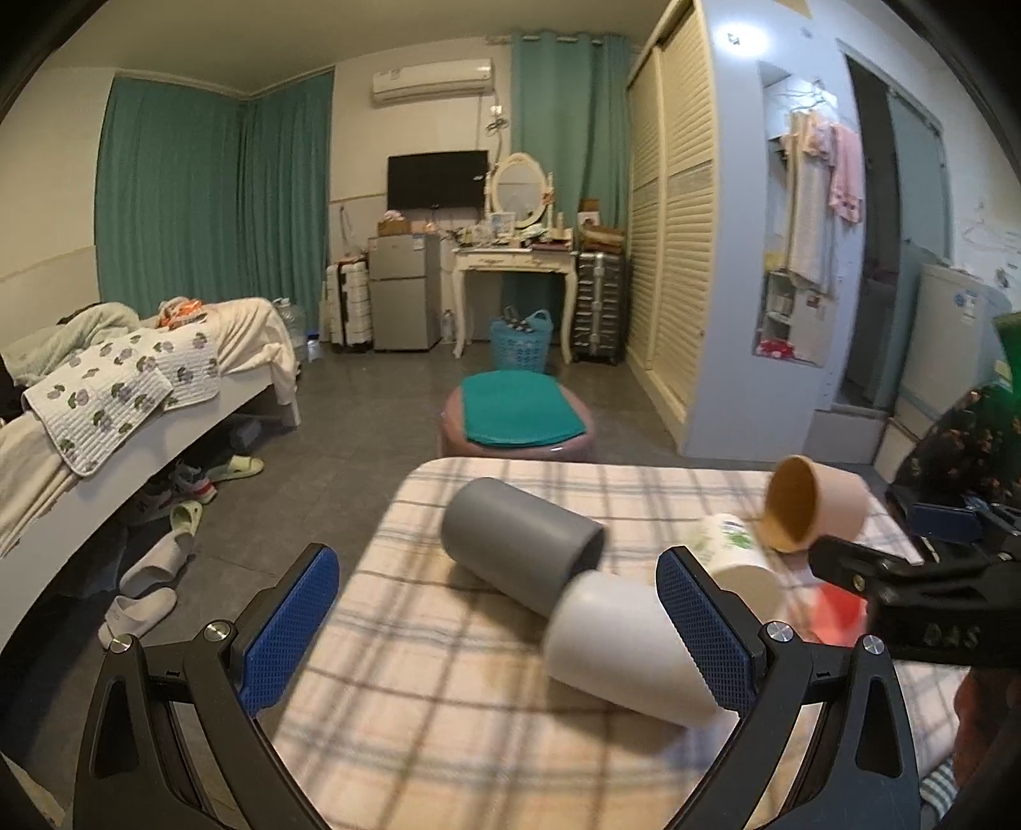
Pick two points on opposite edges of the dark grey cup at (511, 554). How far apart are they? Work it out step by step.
Real span ≈ 6.7 cm
Edges: (494, 587), (542, 499)
Apparent span = √((542 − 494)² + (587 − 499)²) = 100 px
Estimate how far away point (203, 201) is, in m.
2.027
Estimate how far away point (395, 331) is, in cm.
258.3
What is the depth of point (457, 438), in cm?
58.5
